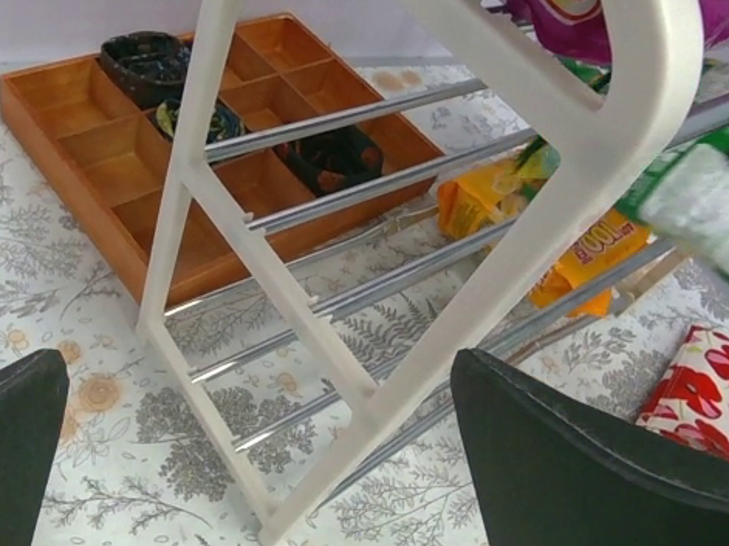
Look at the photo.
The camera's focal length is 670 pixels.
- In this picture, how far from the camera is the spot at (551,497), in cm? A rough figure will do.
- About 10 centimetres
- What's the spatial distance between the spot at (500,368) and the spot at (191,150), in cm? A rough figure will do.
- About 25 centimetres
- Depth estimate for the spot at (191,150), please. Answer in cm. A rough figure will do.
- About 34 centimetres
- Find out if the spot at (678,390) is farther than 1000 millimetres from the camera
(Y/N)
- N
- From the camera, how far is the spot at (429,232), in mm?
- About 679 millimetres
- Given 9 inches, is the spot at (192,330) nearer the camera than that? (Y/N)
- N
